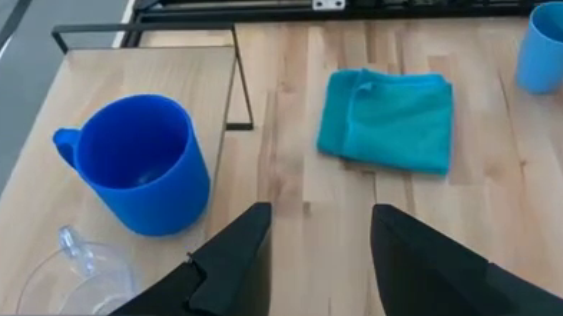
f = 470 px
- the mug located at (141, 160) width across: 78 mm
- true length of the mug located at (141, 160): 116 mm
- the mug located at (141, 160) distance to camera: 393 mm
